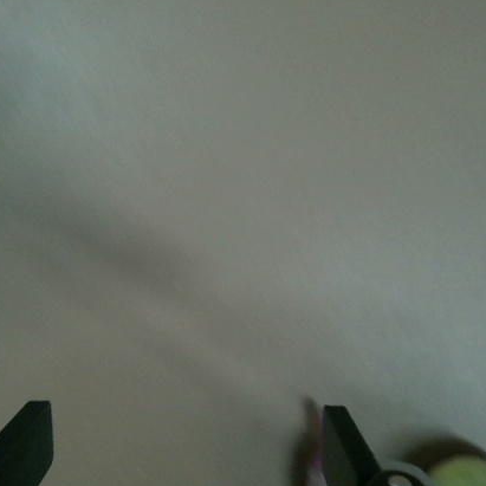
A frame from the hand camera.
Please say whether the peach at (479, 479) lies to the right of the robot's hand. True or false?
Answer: True
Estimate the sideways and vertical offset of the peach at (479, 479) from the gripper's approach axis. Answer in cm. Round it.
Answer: 16 cm right, then 8 cm down
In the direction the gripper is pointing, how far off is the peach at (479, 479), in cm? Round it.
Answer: 9 cm
